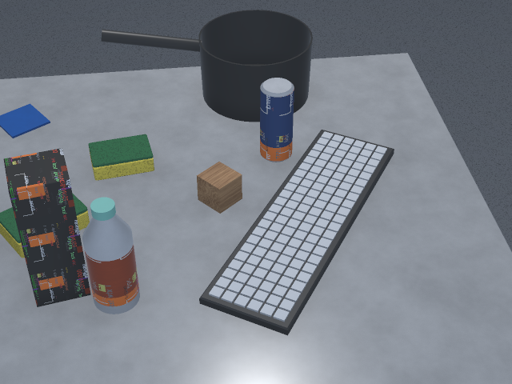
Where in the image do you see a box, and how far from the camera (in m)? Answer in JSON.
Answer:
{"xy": [47, 226], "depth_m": 1.037}

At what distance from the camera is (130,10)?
11.222ft

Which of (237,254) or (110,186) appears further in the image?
(110,186)

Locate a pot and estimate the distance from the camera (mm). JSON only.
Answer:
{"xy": [241, 46], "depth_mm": 1570}

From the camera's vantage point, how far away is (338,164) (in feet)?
4.375

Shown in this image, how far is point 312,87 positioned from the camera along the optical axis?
153.9 cm

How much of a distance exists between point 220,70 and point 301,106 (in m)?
0.170

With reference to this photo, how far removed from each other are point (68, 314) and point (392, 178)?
21.74 inches

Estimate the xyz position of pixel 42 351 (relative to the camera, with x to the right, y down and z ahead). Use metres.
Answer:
(-0.272, 0.203, 1.058)

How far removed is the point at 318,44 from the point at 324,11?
273mm

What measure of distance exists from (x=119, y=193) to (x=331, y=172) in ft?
1.101

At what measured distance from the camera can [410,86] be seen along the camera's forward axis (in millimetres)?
1540

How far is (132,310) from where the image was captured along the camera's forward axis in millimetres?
1111

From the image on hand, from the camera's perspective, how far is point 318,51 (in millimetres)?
3158

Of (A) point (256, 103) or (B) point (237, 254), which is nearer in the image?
(B) point (237, 254)

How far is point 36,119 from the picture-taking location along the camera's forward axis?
1.452 metres

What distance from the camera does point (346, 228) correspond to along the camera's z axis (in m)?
1.218

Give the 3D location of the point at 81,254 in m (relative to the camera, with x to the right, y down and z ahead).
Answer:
(-0.228, 0.082, 1.083)

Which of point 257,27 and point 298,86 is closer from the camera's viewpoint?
point 298,86
